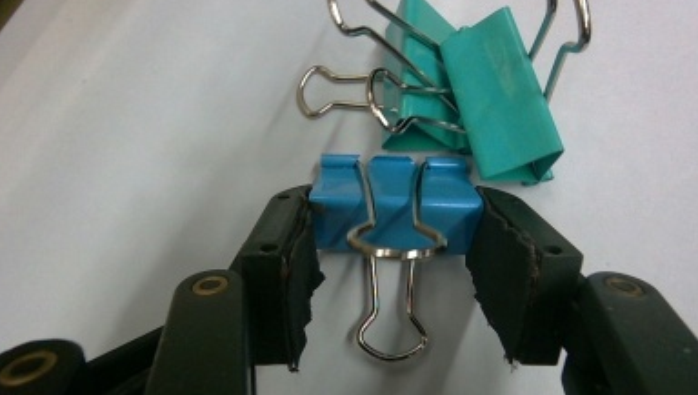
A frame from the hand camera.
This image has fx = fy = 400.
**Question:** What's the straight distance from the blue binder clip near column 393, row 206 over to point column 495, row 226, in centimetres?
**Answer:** 2.2

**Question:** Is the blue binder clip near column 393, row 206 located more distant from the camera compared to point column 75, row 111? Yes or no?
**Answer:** No.

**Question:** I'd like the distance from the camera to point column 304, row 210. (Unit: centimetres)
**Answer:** 8.7

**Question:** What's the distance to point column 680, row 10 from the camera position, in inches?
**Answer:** 5.2

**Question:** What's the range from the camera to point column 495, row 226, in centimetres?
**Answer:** 8.2

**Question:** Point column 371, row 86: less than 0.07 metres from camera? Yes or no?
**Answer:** No.

